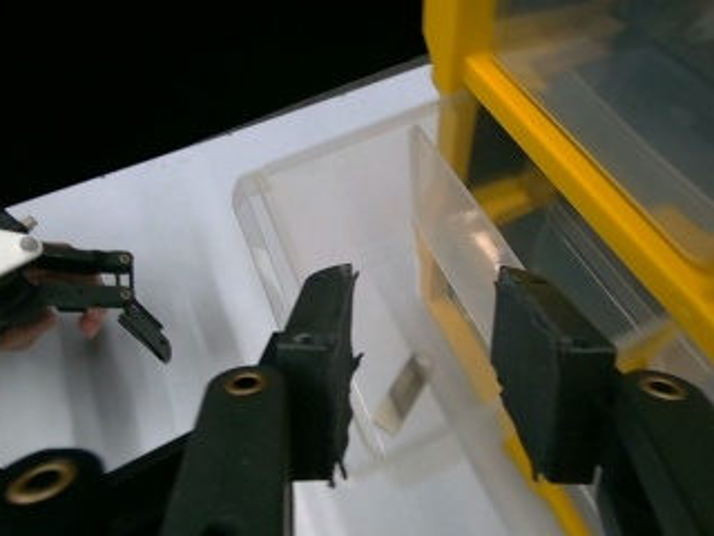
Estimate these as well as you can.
### Depth estimate for the point at x=500, y=476, please. Report lengths in m. No need to be exact.
0.30 m.

### In three-dimensional space, how far apart are the point at x=500, y=476 and the point at x=199, y=161 (m)? No need to be exact.
0.38 m.

### Estimate the camera's range to the point at x=657, y=271. Report lengths in m. No need to be exact.
0.13 m.

### camera to the point at x=251, y=280 distance pls
Report lengths in m. No need to be exact.
0.40 m.

### How far away does the point at x=469, y=487 sit from the point where this was shot (m)? No need to be exact.
0.30 m.

### Given the point at x=152, y=378 and the point at x=297, y=365, return the one farther from the camera.
The point at x=152, y=378.

### what depth is the point at x=199, y=161 at
Report lengths in m. No need to be exact.
0.48 m.

